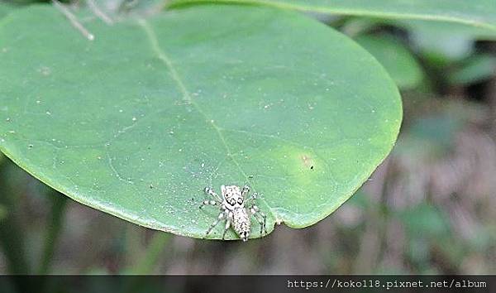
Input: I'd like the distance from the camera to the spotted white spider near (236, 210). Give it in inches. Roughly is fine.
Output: About 5 inches.
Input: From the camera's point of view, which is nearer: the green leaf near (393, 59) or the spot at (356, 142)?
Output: The spot at (356, 142) is the nearer one.
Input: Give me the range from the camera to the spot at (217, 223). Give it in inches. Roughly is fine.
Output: About 5 inches.
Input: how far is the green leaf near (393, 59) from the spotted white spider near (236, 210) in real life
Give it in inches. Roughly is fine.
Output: Estimated: 5 inches.
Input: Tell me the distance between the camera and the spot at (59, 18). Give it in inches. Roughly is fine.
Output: It's 6 inches away.
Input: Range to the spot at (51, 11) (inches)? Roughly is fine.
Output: The depth is 6 inches.
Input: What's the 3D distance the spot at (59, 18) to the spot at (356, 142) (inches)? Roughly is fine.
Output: Roughly 2 inches in a straight line.
